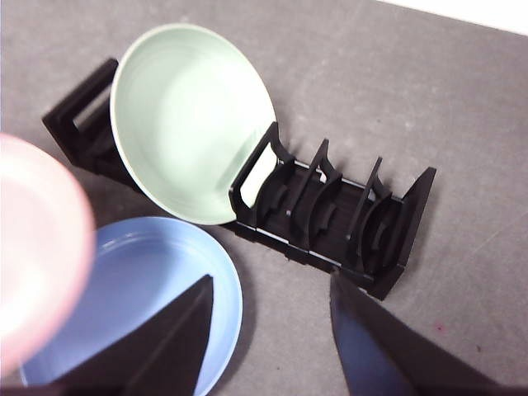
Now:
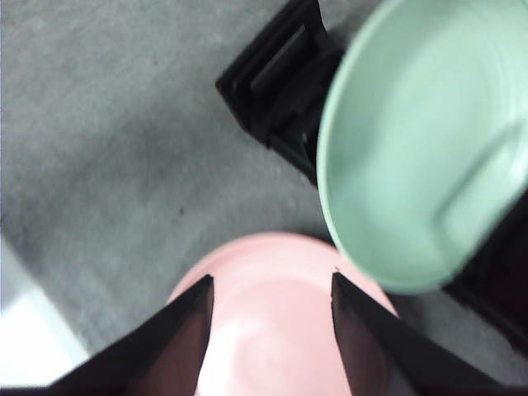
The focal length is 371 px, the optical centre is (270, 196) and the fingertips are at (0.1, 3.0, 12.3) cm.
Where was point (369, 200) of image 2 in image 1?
[164, 167]
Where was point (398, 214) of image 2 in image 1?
[188, 177]
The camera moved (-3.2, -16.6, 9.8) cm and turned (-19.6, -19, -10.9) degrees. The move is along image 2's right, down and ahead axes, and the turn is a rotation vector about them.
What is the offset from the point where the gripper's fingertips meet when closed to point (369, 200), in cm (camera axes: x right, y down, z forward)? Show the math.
Same point in image 1: (164, 167)
Lens distortion: small
With the camera's turn undone = (164, 167) rotated by (19.6, 19, 10.9) degrees = (307, 24)
Shift in y = 24 - 200 = -176 px
Pixels from centre = 24 - 196 = -172 px
Depth = (focal length * move down - pixels from centre * move ahead) / shift = (371 * (-16.6) - (-172) * 9.8) / (-176) = (-6158.6 - (-1685.6)) / (-176) = -4473 / (-176) = 25.4 cm
Right of the camera = (x - centre x) * depth / focal length = (369 - 270) * 25.4 / 371 = 6.8 cm
Down from the camera = (y - centre y) * depth / focal length = (200 - 196) * 25.4 / 371 = 0.3 cm
Offset = (right, down, depth) - fingertips = (6.8, 0.3, 25.4) - (0.1, 3.0, 12.3) = (6.7, -2.7, 13.1) cm
Between the fingers? no
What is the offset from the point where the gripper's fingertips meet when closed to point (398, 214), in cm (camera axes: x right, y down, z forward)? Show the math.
Same point in image 1: (188, 177)
Lens distortion: small
With the camera's turn undone = (188, 177) rotated by (19.6, 19, 10.9) degrees = (330, 39)
Shift in y = 39 - 214 = -175 px
Pixels from centre = 39 - 196 = -157 px
Depth = (focal length * move down - pixels from centre * move ahead) / shift = (371 * (-16.6) - (-157) * 9.8) / (-175) = (-6158.6 - (-1538.6)) / (-175) = -4620 / (-175) = 26.4 cm
Right of the camera = (x - centre x) * depth / focal length = (398 - 270) * 26.4 / 371 = 9.1 cm
Down from the camera = (y - centre y) * depth / focal length = (214 - 196) * 26.4 / 371 = 1.3 cm
Offset = (right, down, depth) - fingertips = (9.1, 1.3, 26.4) - (0.1, 3.0, 12.3) = (9.0, -1.7, 14.1) cm
Between the fingers? no
